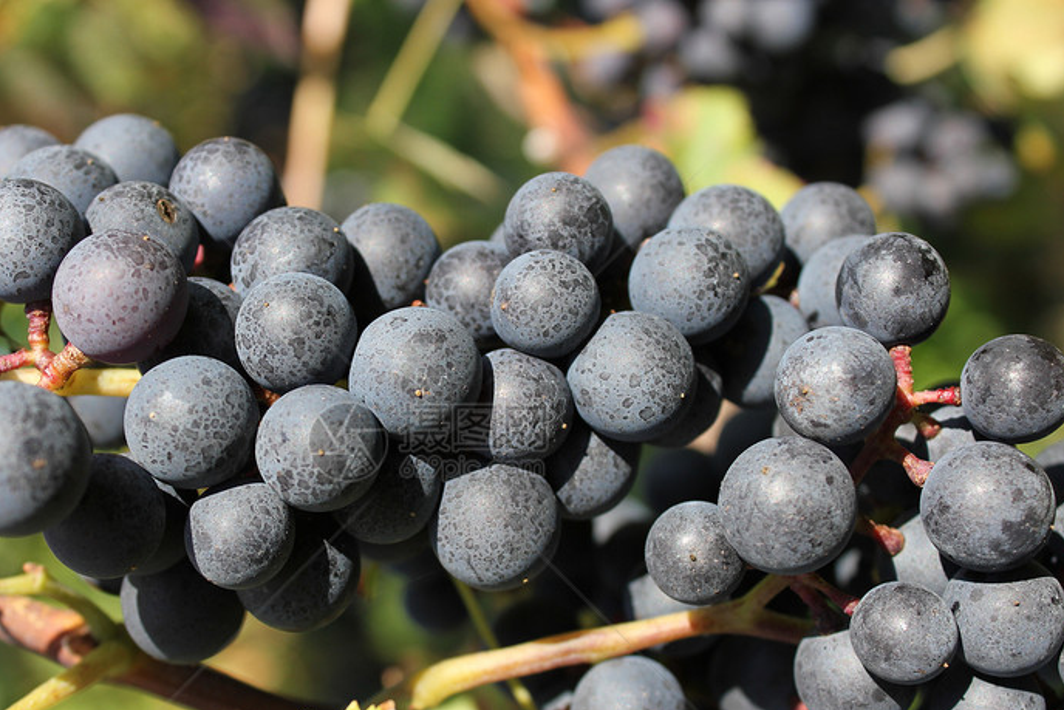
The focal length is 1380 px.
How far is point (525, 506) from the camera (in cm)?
13.9
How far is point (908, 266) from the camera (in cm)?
13.6
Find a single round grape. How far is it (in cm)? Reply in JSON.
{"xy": [11, 458], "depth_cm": 11.7}
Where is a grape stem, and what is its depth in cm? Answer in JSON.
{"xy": [608, 644], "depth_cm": 15.3}
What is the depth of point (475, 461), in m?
0.141
